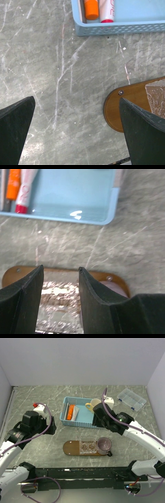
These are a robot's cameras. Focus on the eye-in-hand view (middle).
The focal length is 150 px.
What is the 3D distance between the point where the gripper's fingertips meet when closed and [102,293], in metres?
0.074

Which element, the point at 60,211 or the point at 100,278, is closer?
the point at 100,278

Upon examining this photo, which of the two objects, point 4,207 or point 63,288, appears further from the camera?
point 4,207

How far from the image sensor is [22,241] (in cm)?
37.5

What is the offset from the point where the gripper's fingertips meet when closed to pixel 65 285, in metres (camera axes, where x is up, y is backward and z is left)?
(-0.052, -0.157, 0.014)

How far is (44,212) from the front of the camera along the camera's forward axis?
35.9cm

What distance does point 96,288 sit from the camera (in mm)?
91

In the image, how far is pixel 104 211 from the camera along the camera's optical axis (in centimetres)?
34.1

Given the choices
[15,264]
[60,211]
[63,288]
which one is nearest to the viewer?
[63,288]

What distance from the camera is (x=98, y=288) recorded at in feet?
0.292

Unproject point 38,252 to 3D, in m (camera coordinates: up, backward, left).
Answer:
(-0.001, -0.372, 0.113)

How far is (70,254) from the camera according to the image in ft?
1.189

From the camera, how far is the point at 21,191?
0.327 metres

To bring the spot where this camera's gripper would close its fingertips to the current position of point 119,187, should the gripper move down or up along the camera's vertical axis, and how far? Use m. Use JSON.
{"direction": "up", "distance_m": 0.125}

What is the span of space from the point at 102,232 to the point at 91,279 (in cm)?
25.3

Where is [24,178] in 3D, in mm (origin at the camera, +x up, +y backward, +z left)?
(166, -324, 132)

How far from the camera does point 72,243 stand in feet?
1.182

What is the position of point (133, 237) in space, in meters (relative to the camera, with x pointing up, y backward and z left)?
(0.031, -0.343, -0.111)

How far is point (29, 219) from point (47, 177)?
11.2 cm

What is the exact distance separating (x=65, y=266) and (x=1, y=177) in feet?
0.886

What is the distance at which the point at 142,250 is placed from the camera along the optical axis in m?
0.343

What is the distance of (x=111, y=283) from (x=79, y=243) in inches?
4.59

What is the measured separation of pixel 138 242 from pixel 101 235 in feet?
0.270

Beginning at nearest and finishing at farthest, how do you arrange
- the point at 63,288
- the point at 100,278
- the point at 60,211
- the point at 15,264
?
the point at 63,288 < the point at 100,278 < the point at 60,211 < the point at 15,264

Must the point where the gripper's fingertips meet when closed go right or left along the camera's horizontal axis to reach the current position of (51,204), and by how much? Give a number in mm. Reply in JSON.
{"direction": "left", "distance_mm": 53}

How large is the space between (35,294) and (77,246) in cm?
25.8

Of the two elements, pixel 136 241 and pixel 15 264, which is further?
pixel 15 264
